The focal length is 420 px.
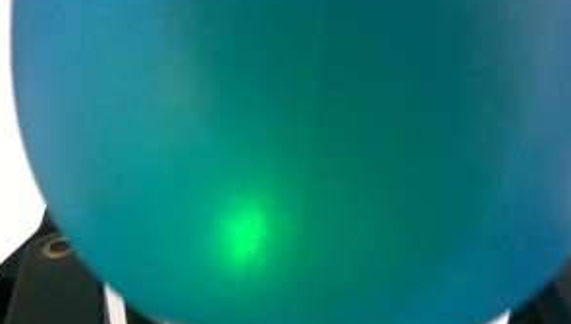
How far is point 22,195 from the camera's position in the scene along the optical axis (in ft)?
0.622

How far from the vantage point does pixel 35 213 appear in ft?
0.612

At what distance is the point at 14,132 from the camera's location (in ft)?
0.664

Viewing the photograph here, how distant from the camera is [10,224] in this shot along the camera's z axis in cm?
18.4

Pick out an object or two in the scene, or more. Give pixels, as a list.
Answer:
- bottle [326,122]
